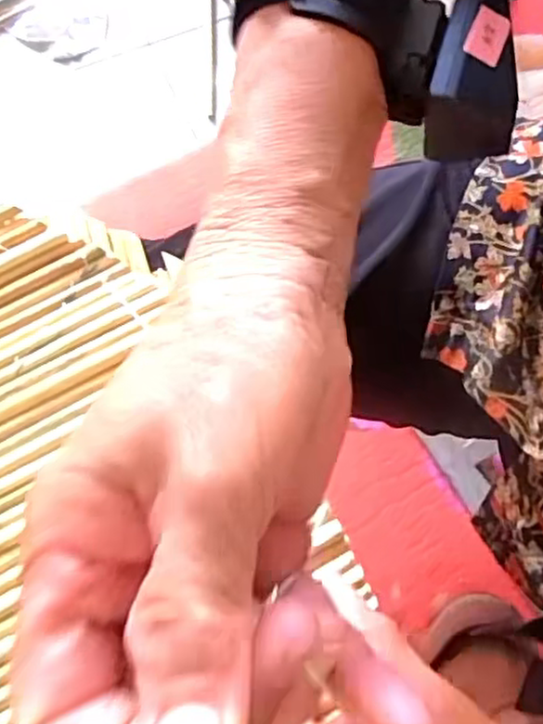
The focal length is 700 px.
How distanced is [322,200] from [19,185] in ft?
2.17

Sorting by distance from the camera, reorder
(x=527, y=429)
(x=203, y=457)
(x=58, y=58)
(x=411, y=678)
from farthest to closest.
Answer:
(x=58, y=58)
(x=527, y=429)
(x=411, y=678)
(x=203, y=457)

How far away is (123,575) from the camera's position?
0.571ft

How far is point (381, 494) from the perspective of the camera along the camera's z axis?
648 mm

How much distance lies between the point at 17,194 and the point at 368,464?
1.571 feet

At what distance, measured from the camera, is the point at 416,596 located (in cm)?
63.1

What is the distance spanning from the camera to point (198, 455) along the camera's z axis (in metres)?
0.16

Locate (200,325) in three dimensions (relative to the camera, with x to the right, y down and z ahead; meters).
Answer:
(-0.017, -0.011, 0.172)

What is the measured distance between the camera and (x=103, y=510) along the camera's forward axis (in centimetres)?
17.1

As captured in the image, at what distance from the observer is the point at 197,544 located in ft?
0.52

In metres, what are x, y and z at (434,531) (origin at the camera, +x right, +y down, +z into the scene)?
(0.143, 0.138, 0.642)

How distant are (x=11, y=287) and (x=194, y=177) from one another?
372 millimetres

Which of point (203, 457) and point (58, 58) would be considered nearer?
point (203, 457)

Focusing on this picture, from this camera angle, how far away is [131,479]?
16.9cm

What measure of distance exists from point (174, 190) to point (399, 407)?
35.8 cm

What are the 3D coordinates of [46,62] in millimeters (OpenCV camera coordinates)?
(-257, -345, 754)

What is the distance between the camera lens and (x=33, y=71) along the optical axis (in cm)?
75.5

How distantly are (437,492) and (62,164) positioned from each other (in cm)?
53.1

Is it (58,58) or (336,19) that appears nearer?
(336,19)

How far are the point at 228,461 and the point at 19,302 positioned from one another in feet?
0.80

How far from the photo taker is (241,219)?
0.614ft

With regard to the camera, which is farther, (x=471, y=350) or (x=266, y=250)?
(x=471, y=350)

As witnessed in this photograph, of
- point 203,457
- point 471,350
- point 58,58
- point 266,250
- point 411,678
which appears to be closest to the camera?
point 203,457
